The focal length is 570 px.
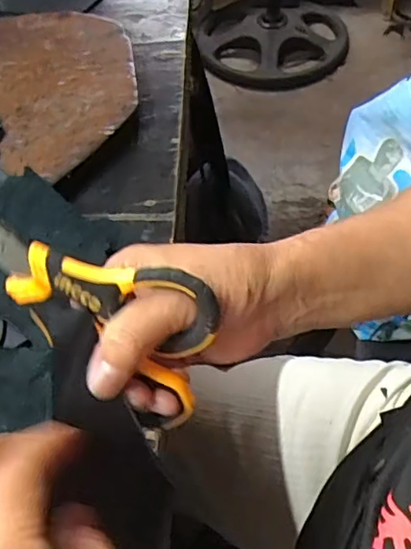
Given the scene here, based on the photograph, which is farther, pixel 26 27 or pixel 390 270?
pixel 26 27

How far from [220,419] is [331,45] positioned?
150.9 cm

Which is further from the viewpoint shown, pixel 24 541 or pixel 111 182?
pixel 111 182

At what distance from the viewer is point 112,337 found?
10.20 inches

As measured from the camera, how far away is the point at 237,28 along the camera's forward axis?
183.9 centimetres

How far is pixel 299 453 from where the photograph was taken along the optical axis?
459 millimetres

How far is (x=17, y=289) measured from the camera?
0.891 feet

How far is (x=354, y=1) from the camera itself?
80.89 inches

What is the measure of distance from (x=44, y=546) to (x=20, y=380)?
0.564ft

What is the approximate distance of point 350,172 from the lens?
0.583m

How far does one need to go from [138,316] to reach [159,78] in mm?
359

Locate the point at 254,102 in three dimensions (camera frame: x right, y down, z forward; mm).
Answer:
(141, -493, 1646)

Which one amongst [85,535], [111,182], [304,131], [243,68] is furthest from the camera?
[243,68]

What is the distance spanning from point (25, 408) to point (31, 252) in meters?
0.118

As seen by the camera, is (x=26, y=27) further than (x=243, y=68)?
No

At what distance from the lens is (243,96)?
5.439 feet

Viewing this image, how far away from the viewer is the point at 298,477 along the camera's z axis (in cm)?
45.1

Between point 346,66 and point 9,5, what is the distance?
124.7cm

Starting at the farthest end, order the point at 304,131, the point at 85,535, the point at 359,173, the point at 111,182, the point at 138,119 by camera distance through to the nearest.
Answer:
the point at 304,131 > the point at 359,173 > the point at 138,119 > the point at 111,182 > the point at 85,535

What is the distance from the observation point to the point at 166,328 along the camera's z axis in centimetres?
26.5

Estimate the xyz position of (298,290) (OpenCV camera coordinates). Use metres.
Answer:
(0.047, 0.008, 0.296)

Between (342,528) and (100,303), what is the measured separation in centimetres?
20.4

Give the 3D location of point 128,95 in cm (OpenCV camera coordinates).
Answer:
(-7.0, -16.3, 51.5)
